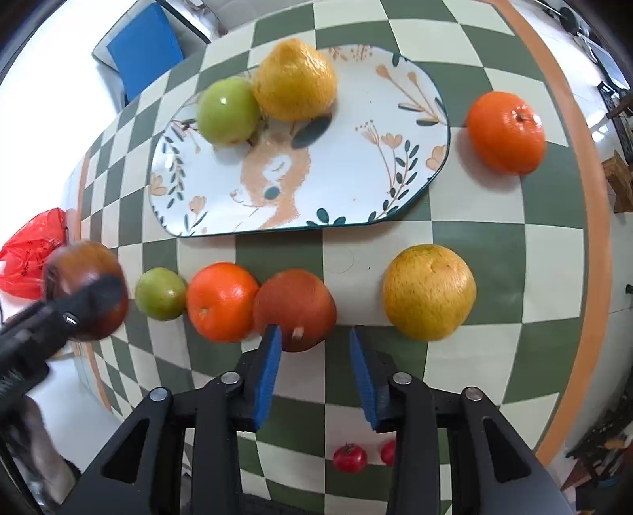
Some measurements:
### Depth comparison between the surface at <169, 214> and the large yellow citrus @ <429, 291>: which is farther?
The surface at <169, 214>

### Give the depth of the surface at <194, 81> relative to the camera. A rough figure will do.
Roughly 217 mm

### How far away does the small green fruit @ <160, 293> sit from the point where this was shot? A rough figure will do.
Roughly 189 mm

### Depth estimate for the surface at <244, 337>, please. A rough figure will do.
Roughly 173 mm

